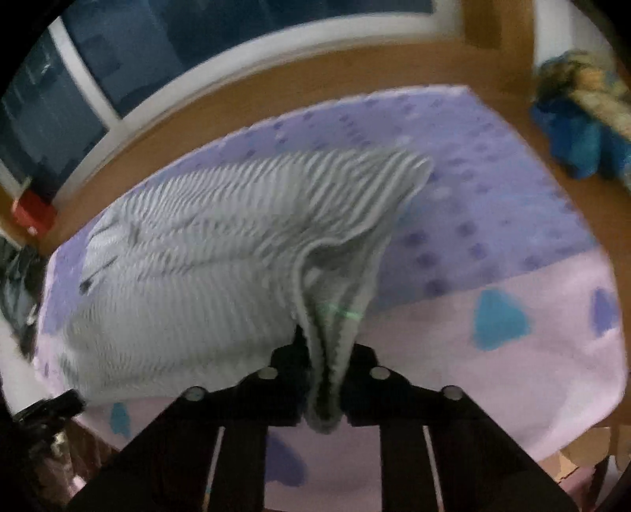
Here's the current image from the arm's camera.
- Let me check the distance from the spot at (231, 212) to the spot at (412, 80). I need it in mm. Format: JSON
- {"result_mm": 295}
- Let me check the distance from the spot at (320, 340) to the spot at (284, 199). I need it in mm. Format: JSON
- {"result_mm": 115}
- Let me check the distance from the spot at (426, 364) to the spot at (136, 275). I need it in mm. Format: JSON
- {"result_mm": 261}
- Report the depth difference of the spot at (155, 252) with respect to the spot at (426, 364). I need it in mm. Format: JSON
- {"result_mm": 79}
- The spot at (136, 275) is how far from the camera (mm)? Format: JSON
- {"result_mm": 196}
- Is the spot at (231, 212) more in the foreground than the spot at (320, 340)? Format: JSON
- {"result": false}
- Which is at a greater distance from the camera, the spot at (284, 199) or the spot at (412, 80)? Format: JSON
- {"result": "spot at (412, 80)"}
